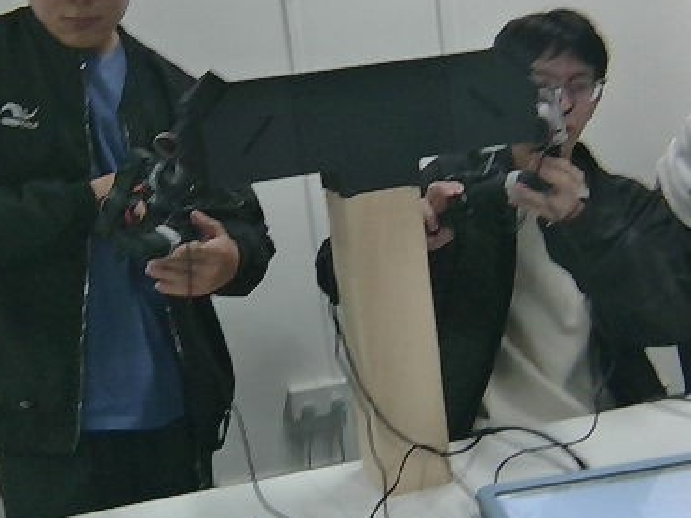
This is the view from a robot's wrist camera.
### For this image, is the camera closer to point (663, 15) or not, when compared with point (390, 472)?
No

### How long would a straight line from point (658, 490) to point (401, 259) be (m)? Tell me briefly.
Around 0.44m, point to point.

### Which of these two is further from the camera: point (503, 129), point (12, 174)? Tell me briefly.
point (12, 174)

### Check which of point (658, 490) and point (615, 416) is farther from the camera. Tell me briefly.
Farther: point (615, 416)

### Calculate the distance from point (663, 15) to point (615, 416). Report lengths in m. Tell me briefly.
Looks like 1.40m.

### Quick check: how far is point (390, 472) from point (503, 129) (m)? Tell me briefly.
About 0.49m apart.

